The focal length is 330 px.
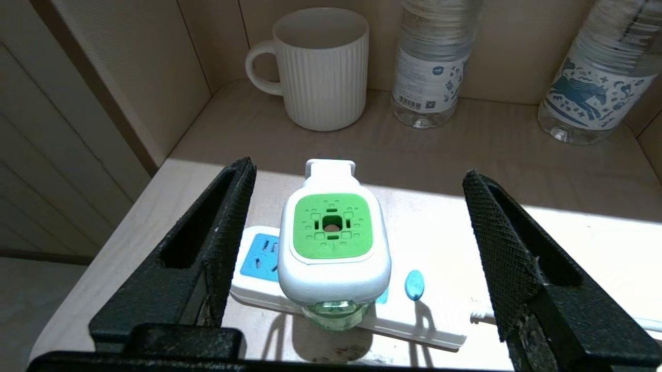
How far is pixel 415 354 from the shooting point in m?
0.20

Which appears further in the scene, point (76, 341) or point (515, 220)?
point (76, 341)

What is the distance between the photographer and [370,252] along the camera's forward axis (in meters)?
0.14

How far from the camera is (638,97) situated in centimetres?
27.5

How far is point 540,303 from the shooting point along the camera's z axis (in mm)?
77

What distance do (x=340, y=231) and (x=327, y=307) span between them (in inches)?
1.25

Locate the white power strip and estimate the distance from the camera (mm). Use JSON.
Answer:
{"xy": [430, 321], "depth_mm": 189}

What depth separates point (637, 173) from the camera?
0.949 ft

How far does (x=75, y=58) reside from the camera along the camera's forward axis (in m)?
0.23

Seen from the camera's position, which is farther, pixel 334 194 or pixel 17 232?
pixel 17 232

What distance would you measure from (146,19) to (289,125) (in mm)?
155

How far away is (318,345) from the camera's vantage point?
205mm

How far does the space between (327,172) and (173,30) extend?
25.1 cm

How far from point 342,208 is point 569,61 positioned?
27.0cm

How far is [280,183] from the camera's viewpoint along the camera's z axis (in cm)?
29.9

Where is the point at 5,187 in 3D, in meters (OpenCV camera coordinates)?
(-0.758, 0.003, 0.776)

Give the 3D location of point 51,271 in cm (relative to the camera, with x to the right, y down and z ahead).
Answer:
(-87.7, 26.9, 104.2)

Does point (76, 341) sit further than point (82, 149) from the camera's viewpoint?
No
